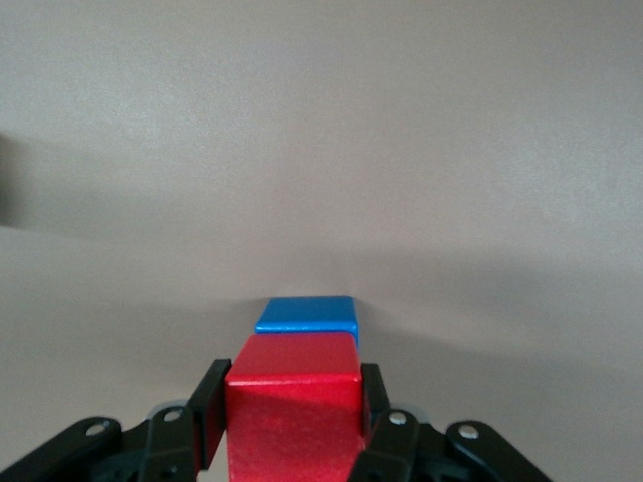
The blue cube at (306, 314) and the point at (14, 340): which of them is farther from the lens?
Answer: the point at (14, 340)
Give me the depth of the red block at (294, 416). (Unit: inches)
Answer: 5.5 inches
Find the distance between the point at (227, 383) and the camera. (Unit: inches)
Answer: 5.4 inches
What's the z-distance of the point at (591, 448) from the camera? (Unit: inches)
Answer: 9.6 inches
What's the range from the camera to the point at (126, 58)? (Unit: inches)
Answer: 8.6 inches
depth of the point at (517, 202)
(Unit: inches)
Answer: 8.8 inches
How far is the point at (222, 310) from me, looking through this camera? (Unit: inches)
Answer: 9.2 inches
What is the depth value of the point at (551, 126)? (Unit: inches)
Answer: 8.6 inches
